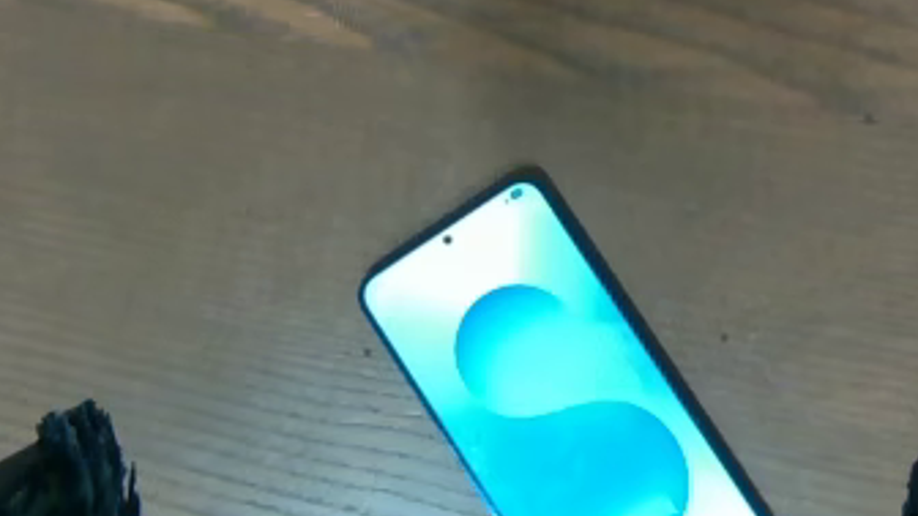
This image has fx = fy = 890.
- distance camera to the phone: 29.6 centimetres
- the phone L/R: right
